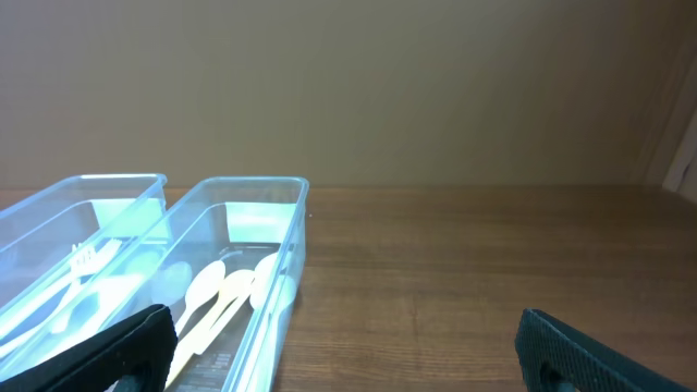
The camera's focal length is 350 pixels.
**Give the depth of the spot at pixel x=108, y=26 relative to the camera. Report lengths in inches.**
21.1 in

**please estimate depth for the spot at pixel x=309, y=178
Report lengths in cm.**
64.0 cm

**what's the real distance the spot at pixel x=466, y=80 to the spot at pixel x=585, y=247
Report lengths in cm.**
29.5 cm

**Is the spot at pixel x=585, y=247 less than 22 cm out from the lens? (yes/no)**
No

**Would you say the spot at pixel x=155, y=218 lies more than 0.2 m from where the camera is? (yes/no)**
Yes

